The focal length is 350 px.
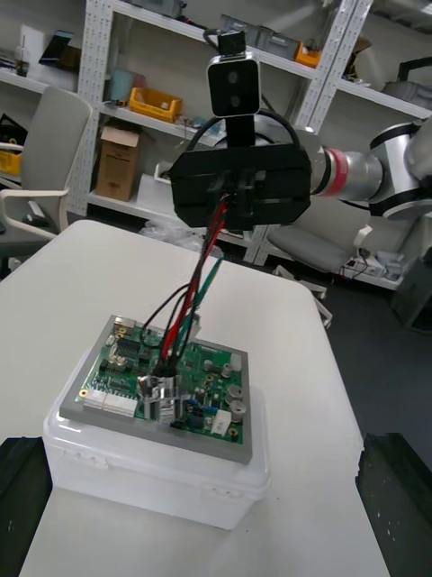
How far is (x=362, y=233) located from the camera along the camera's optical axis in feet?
6.835

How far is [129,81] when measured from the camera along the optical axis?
7.480ft

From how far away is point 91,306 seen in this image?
2.313ft

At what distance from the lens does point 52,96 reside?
137.9 centimetres

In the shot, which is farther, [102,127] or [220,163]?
[102,127]

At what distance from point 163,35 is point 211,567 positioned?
8.845ft

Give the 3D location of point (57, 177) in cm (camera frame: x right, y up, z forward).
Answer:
(-56.9, 40.2, 128.3)

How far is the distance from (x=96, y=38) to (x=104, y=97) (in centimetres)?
33.4

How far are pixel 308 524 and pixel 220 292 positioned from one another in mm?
548

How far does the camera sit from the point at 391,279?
9.237 feet

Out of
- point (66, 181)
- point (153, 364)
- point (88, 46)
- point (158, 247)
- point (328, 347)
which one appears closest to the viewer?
point (153, 364)

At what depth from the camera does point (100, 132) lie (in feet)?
7.934

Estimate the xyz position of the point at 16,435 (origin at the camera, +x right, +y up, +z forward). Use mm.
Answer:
(-249, -188, 444)

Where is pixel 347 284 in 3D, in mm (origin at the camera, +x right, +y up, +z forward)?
(1147, 23, 2999)

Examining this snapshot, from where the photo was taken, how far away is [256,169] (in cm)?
28.1

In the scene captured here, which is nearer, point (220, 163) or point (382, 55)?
point (220, 163)

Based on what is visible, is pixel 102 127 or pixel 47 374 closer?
pixel 47 374

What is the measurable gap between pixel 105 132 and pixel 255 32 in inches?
42.94

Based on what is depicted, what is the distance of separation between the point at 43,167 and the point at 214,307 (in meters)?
0.957

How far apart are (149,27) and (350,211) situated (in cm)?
171.8

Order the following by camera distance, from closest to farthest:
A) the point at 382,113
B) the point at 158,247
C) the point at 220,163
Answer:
1. the point at 220,163
2. the point at 158,247
3. the point at 382,113

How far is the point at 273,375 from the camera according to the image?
688mm

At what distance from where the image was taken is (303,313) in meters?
0.939
